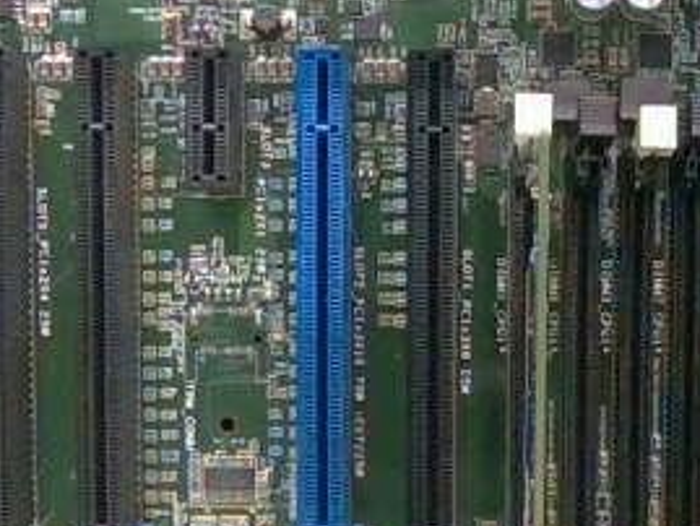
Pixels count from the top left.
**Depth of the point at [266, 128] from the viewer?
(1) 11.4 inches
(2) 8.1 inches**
(2) 8.1 inches

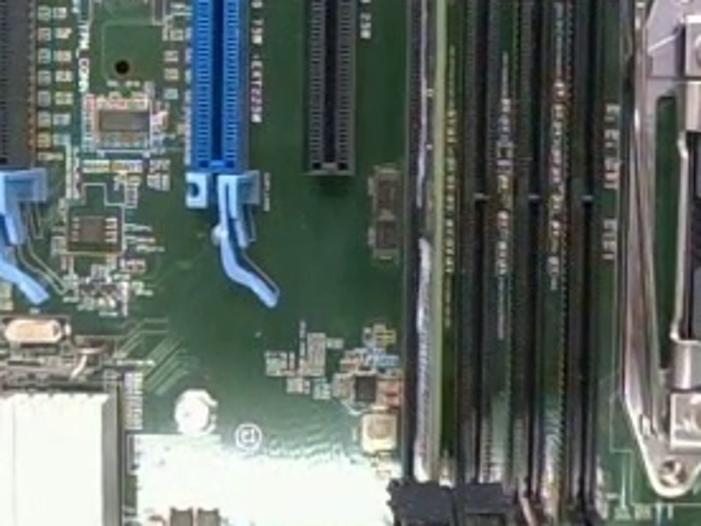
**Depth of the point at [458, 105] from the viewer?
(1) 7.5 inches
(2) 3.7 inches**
(1) 7.5 inches

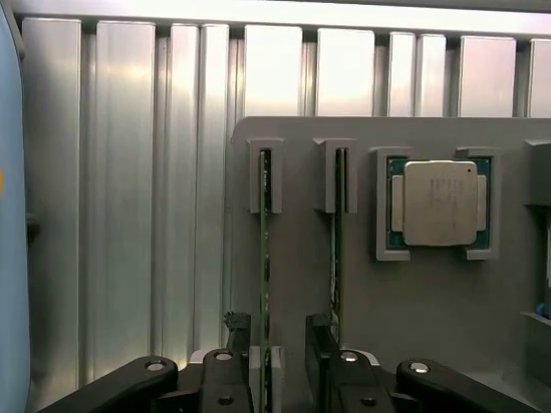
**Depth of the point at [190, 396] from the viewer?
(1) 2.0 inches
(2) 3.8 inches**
(2) 3.8 inches

